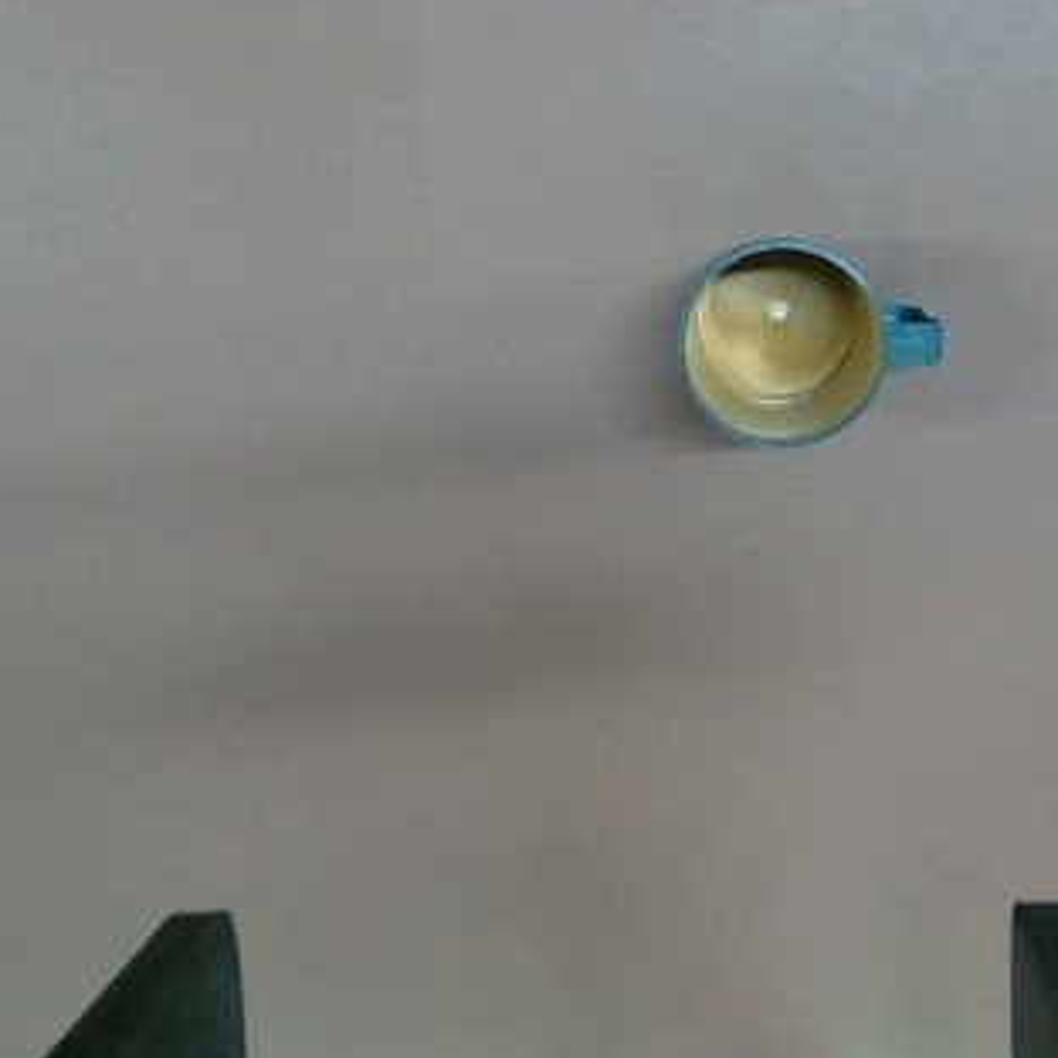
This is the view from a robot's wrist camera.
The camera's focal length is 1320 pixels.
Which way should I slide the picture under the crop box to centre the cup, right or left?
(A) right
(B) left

(B)

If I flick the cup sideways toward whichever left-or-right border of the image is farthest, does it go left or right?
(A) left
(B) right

(A)

